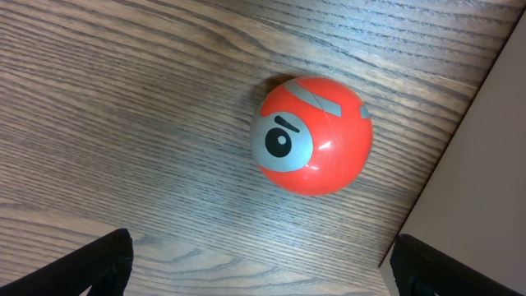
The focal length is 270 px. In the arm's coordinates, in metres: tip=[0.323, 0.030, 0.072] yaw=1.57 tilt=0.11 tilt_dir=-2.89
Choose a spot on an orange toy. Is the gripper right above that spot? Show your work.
Orange toy: pixel (311, 127)
Going straight down, the gripper lands at: (266, 158)
Gap right in the image ~ 0.018 m
Gap up in the image ~ 0.036 m
Image right, in the arm's axes = (cos(yaw), sin(yaw)) = (cos(1.57), sin(1.57)) = (0.001, 1.000)
Image up, in the arm's axes = (-sin(yaw), cos(yaw)) = (-1.000, 0.001)
Move = gap right * image right + gap up * image up = 0.018 * (0.001, 1.000) + 0.036 * (-1.000, 0.001) = (-0.036, 0.018) m
Target = tip + move = (0.323, 0.030) + (-0.036, 0.018) = (0.287, 0.048) m
Length of the move = sqrt((-0.036)**2 + 0.018**2) = 0.040 m
Lined up (within 0.02 m)? 0.040 >= 0.02, so no
